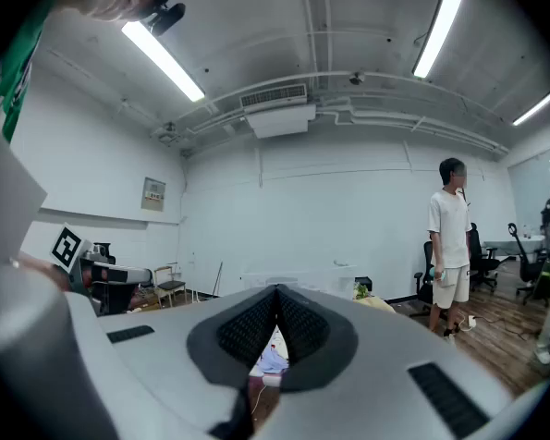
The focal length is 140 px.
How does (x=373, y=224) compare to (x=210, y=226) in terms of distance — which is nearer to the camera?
(x=373, y=224)

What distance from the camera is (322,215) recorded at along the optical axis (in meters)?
2.017

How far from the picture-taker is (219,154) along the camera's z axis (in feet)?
8.343

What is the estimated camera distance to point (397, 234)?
1.722 meters

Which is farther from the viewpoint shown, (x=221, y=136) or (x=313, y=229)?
(x=221, y=136)

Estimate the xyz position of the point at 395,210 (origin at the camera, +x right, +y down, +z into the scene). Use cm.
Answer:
(185.1, -14.4, 175.5)

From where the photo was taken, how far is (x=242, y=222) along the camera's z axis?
2289 millimetres

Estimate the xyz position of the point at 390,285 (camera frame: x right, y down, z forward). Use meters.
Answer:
(1.791, 1.025, 1.689)

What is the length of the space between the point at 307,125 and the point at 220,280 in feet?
9.663

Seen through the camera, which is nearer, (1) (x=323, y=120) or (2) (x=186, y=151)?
(1) (x=323, y=120)

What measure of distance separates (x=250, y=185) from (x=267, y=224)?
73.8cm

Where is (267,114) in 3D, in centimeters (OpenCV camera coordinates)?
(-10.8, -145.9, 165.2)

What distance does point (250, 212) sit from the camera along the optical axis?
7.456ft

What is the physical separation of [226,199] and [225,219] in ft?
1.191

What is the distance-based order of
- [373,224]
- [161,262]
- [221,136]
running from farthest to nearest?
1. [221,136]
2. [161,262]
3. [373,224]

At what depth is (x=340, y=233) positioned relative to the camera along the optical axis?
1934 mm

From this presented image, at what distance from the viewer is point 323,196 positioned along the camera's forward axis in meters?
2.039

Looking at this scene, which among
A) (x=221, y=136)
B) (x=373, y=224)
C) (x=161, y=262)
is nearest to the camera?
(x=373, y=224)

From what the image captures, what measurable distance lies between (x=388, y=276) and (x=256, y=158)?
2.909m

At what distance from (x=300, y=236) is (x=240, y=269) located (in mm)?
1126

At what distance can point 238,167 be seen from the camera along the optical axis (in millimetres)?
2411

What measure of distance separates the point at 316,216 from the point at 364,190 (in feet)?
2.829

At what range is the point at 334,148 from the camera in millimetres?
2065
